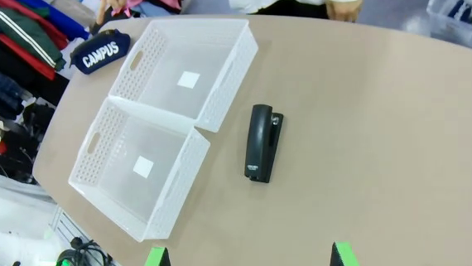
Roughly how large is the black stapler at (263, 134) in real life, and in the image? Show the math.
Physical size ≈ 11.6 cm
Edges: (254, 181), (269, 106)
Size in pixels = √((269 - 254)² + (181 - 106)²) = 76 px
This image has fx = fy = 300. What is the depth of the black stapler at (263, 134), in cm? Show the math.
Distance from the camera = focal length × physical size / size in pixels = 300 × 11.6 / 76 = 45.8 cm
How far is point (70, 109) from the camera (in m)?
0.836
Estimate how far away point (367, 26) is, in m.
0.476
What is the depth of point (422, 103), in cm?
39.9
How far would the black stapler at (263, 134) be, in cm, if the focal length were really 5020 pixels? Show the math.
Distance from the camera = focal length × physical size / size in pixels = 5020 × 11.6 / 76 = 766.2 cm
